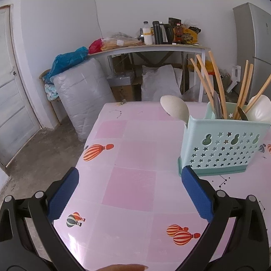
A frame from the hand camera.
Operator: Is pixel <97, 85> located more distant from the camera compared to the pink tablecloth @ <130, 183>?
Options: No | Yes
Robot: Yes
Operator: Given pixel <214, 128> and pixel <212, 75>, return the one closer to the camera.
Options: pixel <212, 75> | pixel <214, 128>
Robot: pixel <214, 128>
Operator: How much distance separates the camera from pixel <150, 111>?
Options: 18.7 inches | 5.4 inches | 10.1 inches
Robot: 18.7 inches
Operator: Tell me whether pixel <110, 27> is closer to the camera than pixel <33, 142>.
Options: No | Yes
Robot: No
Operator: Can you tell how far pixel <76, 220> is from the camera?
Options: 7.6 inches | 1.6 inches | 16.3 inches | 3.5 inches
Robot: 7.6 inches
